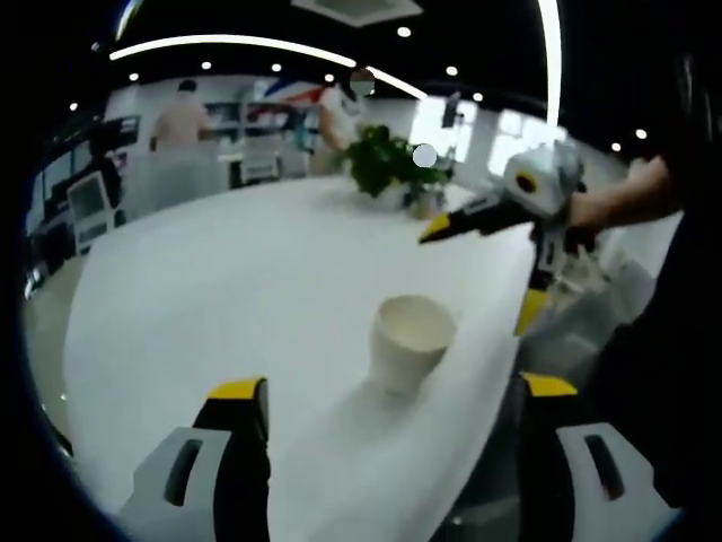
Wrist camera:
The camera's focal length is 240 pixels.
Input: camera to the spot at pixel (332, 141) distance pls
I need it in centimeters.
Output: About 132.0 centimeters.
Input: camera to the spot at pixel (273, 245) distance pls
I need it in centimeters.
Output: About 51.1 centimeters.
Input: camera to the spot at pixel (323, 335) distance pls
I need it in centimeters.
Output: About 32.1 centimeters.
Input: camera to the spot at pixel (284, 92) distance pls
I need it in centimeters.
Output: About 373.4 centimeters.
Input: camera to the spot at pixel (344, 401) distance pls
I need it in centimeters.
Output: About 24.2 centimeters.
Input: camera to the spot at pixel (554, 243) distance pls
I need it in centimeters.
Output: About 21.2 centimeters.
